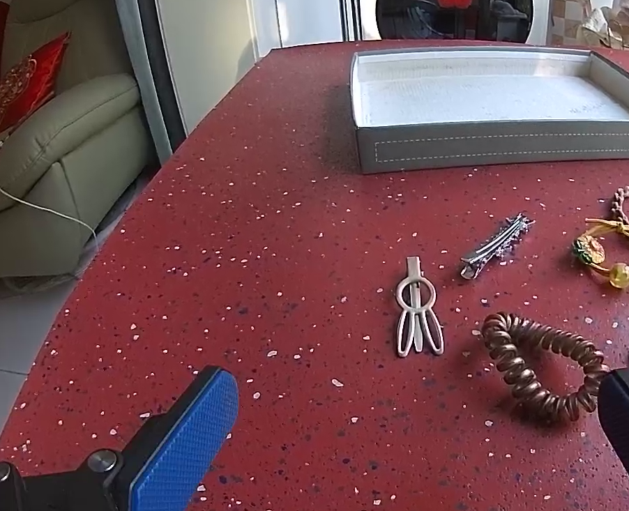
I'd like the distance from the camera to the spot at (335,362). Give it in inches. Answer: 7.5 in or so.
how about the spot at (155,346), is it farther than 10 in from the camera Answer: no
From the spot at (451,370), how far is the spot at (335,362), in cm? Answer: The distance is about 5.2 cm.
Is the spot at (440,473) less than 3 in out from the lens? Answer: no
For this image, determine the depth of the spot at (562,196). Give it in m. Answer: About 0.249 m.
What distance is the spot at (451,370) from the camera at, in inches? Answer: Around 6.9 in.
